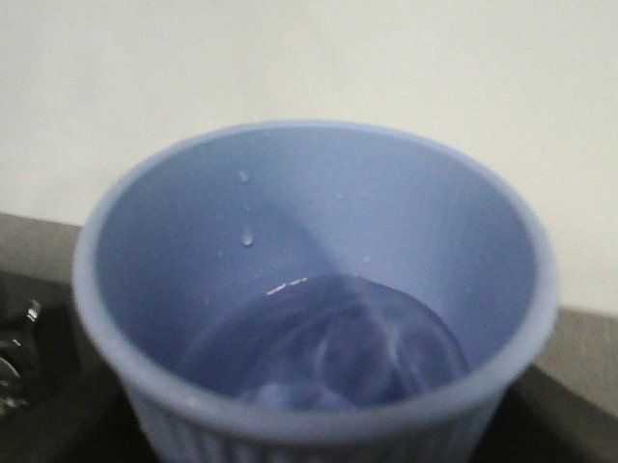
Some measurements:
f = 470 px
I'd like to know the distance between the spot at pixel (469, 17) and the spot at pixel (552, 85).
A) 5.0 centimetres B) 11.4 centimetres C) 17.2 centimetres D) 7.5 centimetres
D)
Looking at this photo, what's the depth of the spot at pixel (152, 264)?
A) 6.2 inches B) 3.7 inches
B)
